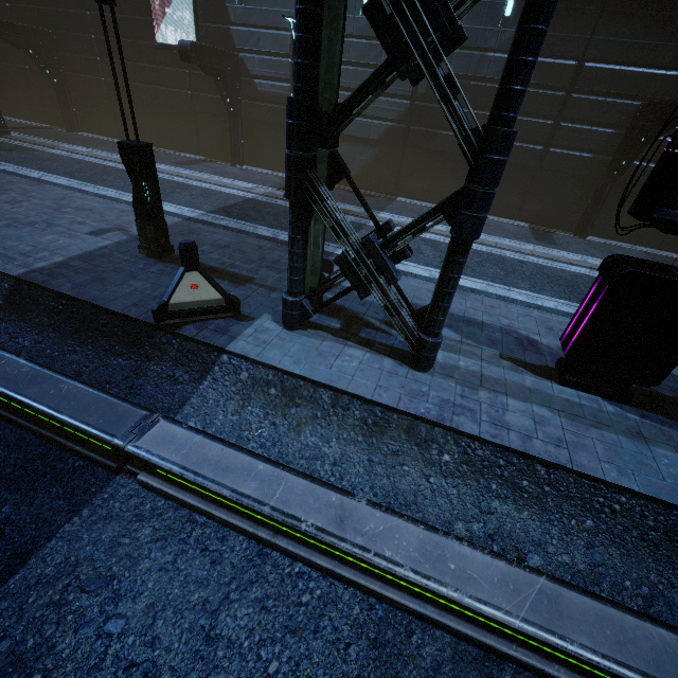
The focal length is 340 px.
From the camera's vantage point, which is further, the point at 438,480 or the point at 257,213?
the point at 257,213

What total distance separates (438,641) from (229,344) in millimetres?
5003

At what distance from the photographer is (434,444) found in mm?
5133

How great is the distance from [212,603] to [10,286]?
7531 mm

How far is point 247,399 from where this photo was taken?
5.79 m

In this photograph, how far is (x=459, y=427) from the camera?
504 centimetres

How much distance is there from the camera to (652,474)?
476 cm

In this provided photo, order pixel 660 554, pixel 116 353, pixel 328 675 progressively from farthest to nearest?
pixel 116 353
pixel 660 554
pixel 328 675

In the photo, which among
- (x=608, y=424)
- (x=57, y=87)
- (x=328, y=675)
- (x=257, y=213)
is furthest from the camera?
(x=57, y=87)

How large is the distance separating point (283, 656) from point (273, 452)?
242 centimetres

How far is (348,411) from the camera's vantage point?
5.44m

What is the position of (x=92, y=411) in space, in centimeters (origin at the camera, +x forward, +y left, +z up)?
(494, 359, -106)

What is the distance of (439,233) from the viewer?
13.0 meters

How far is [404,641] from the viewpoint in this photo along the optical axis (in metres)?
3.80

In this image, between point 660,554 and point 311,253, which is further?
point 311,253

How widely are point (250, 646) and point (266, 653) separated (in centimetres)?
18

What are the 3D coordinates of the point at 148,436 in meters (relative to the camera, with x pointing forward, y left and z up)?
(4.70, 2.64, -1.36)

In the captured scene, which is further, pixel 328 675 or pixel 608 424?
pixel 608 424

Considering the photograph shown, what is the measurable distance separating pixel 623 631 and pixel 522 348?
4.63m

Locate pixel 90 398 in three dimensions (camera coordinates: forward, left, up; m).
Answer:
(5.12, 3.75, -0.90)

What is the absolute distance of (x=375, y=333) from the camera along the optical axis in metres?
6.85

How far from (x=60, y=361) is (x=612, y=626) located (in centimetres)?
898

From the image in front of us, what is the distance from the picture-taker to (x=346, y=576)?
4.09 m
